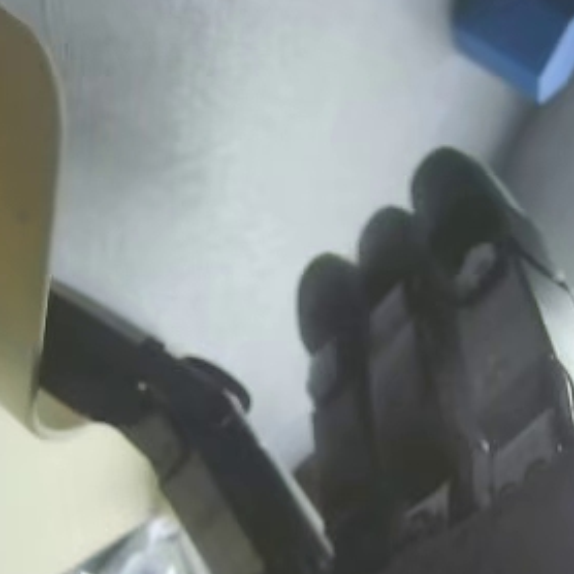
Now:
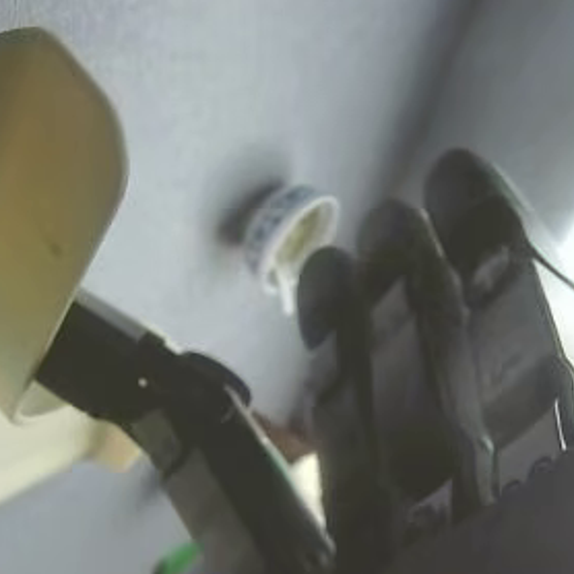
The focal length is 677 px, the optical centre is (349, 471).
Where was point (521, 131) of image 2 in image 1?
[571, 220]
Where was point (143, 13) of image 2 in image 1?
[322, 164]
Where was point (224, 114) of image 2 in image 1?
[355, 225]
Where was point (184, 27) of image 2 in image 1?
[343, 169]
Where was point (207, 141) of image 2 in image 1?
[342, 246]
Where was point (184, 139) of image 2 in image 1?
[329, 246]
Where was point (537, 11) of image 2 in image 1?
out of view
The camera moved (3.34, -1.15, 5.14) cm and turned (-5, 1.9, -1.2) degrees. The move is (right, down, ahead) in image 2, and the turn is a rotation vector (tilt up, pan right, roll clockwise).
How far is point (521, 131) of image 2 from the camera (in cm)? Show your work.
In image 1: (571, 220)
Lens distortion: small
Without the rotation = (571, 220) rotated by (5, -1.9, 1.2) degrees = (560, 158)
Shift in x = 560 − 521 = 39 px
Pixels from centre = 560 − 349 = 211 px
Depth = (focal length × move right − pixels from centre × move ahead) / shift = (677 × 3.34 − 211 × 5.14) / 39 = (2261.18 − 1084.54) / 39 = 1176.64 / 39 = 30.2 cm
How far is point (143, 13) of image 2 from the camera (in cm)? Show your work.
In image 1: (322, 164)
Lens distortion: small
Without the rotation = (322, 164) rotated by (5, -1.9, 1.2) degrees = (305, 88)
Shift in x = 305 − 143 = 162 px
Pixels from centre = 305 − 349 = -44 px
Depth = (focal length × move right − pixels from centre × move ahead) / shift = (677 × 3.34 − (-44) × 5.14) / 162 = (2261.18 − (-226.16)) / 162 = 2487.34 / 162 = 15.4 cm
